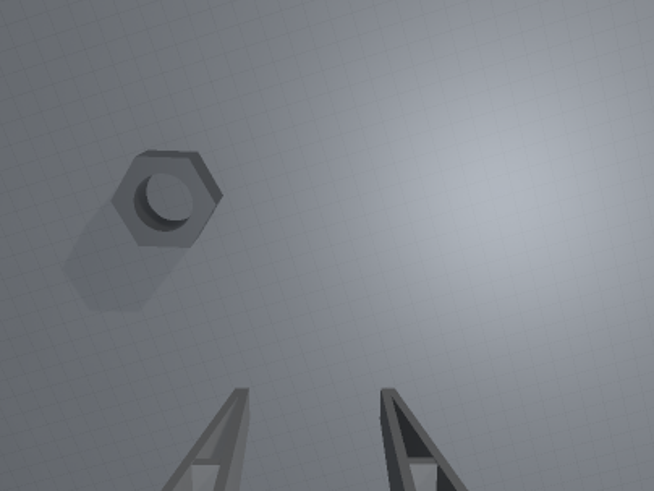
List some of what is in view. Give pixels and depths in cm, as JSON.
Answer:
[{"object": "nut", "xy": [143, 211], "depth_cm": 30.4}]

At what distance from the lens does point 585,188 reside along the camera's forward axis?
311mm

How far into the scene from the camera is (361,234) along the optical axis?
318 mm

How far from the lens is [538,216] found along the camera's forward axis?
31.4 cm

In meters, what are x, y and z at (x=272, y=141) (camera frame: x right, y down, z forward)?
(-0.024, -0.046, 0.307)

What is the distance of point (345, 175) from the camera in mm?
311

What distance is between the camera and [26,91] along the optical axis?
0.303m

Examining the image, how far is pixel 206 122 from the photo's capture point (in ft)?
1.002

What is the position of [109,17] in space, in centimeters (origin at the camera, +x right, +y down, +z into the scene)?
(-9.2, -9.6, 29.4)

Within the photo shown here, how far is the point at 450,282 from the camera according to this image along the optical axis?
323mm

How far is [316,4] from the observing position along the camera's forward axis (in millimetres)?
292
